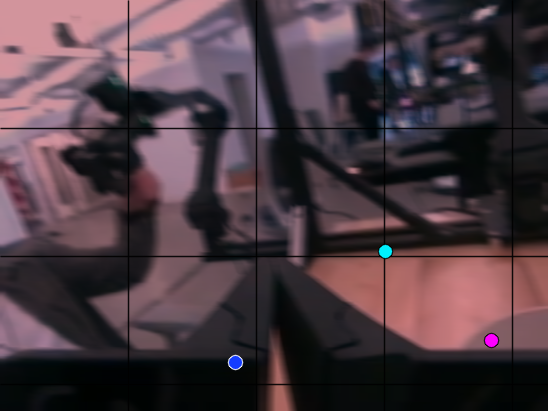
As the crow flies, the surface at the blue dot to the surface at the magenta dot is 34 centimetres.
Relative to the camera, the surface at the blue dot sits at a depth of 3 centimetres.
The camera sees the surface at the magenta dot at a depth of 31 centimetres.
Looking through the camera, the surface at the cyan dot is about 70 centimetres away.
